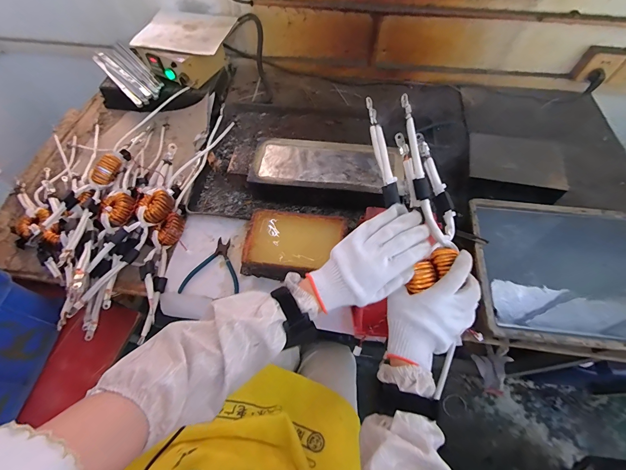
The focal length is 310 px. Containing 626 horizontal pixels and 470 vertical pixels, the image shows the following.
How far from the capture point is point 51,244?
0.661m

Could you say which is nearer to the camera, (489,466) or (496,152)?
(496,152)

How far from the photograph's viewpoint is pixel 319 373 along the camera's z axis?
2.082ft

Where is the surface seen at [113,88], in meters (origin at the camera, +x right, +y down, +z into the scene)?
(-0.612, -0.449, 0.939)

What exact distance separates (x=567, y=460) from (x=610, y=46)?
1.451 metres

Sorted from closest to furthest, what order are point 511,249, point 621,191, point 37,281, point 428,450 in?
point 428,450
point 511,249
point 37,281
point 621,191

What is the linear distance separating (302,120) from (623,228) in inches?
31.08

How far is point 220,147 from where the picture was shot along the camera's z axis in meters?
0.838

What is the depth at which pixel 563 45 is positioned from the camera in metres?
0.875

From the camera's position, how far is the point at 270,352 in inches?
14.48

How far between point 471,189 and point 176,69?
0.873 m

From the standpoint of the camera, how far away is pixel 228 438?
0.491 meters

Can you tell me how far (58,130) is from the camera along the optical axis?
882 millimetres

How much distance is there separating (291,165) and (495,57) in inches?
29.75

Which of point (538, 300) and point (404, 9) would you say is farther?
point (404, 9)

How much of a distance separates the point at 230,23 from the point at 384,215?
823 mm

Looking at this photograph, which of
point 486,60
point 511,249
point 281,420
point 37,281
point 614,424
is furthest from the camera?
point 614,424

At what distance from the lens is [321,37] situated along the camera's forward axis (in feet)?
3.158

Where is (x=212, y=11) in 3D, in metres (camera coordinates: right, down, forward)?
(-0.305, -0.679, 0.927)

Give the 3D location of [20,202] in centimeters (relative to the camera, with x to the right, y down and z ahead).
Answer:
(-72.4, -8.2, 75.6)

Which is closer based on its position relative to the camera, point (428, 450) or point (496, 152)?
point (428, 450)

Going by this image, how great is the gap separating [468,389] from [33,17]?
2.151 meters

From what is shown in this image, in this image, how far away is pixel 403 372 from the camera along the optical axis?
1.222ft
